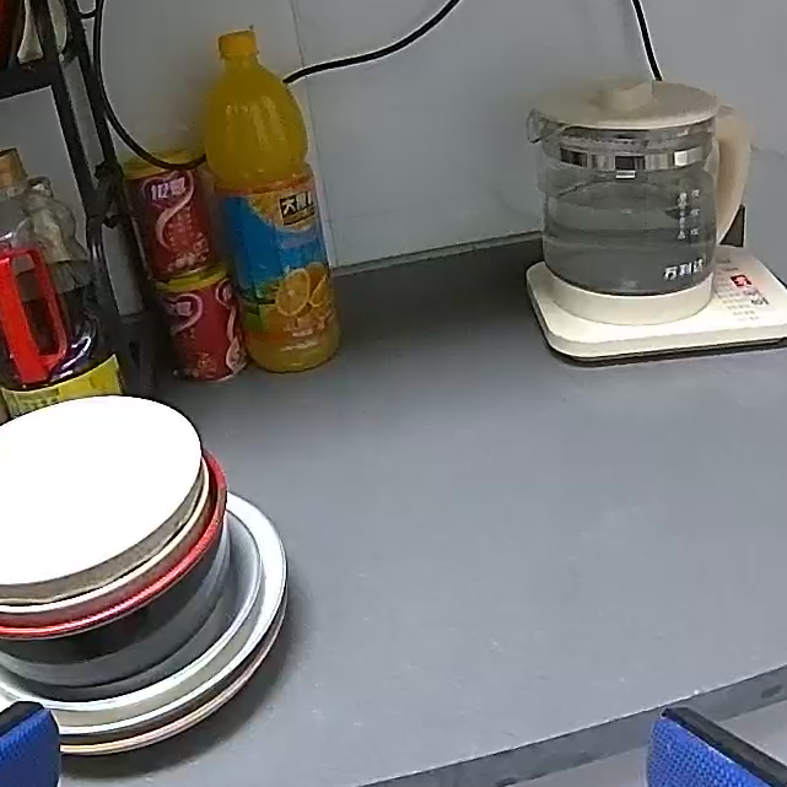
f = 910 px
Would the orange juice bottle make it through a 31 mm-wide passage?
no

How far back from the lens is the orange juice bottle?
634 mm

